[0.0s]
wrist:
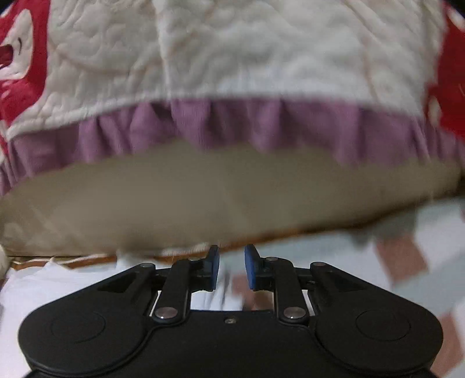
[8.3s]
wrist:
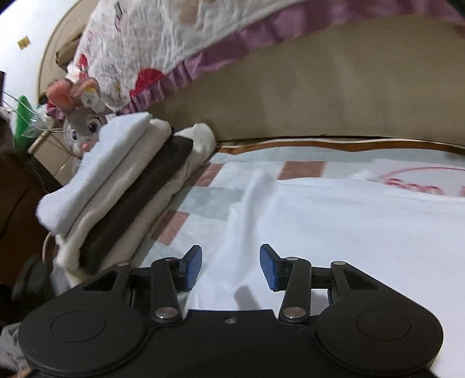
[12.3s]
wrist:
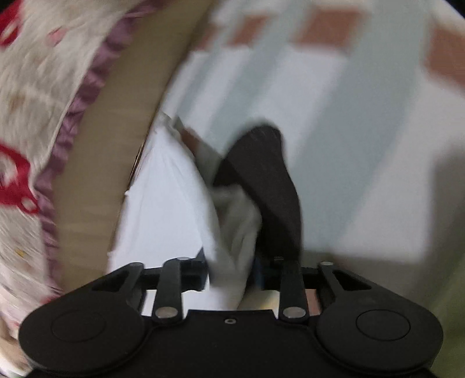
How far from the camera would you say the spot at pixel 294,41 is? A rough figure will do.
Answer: In this image, the depth of the spot at pixel 294,41 is roughly 0.16 m.
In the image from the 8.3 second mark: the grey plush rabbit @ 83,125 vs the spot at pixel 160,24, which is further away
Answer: When the grey plush rabbit @ 83,125 and the spot at pixel 160,24 are compared by camera distance, the farther is the grey plush rabbit @ 83,125.
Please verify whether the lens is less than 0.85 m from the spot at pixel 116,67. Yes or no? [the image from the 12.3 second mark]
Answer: Yes
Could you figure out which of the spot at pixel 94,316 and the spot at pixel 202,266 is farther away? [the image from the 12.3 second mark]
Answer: Ranking the spot at pixel 94,316 and the spot at pixel 202,266 by depth, the farther comes out as the spot at pixel 202,266.
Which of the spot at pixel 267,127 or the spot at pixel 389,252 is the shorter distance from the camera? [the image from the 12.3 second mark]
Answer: Checking the spot at pixel 267,127 against the spot at pixel 389,252, the one with less depth is the spot at pixel 389,252.
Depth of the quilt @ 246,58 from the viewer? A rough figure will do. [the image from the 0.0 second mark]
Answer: The quilt @ 246,58 appears at a camera distance of 0.13 m.
